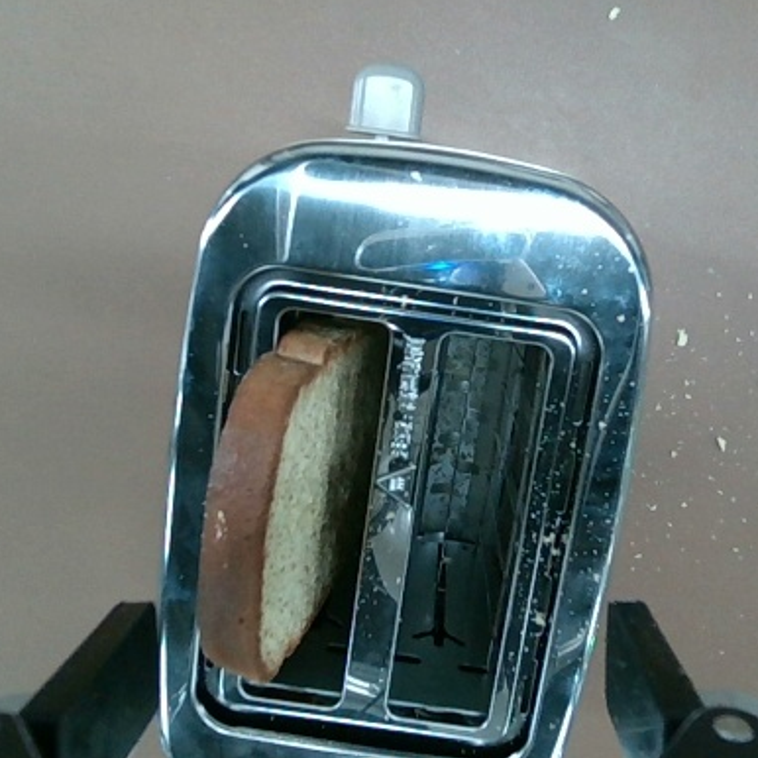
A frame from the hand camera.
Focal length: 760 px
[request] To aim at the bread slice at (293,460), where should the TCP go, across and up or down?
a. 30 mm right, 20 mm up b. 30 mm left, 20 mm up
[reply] b. 30 mm left, 20 mm up
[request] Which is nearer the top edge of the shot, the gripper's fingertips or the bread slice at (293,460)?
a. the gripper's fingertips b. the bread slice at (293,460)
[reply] b. the bread slice at (293,460)
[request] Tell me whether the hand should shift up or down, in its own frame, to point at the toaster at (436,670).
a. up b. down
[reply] b. down
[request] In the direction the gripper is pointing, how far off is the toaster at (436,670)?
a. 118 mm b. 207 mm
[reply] a. 118 mm
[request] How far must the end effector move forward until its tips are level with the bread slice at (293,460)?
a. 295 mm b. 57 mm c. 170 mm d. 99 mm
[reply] b. 57 mm
